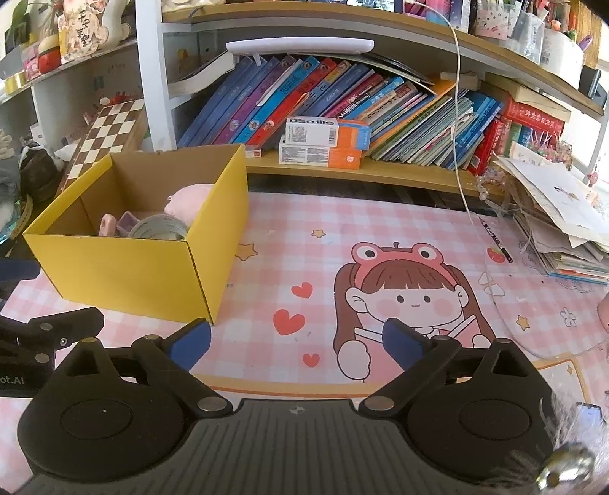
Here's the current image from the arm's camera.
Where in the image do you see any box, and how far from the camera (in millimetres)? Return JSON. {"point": [126, 270], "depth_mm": 238}
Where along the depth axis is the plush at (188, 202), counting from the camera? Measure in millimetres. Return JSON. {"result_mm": 351}
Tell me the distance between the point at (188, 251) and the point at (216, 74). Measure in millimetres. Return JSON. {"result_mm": 352}
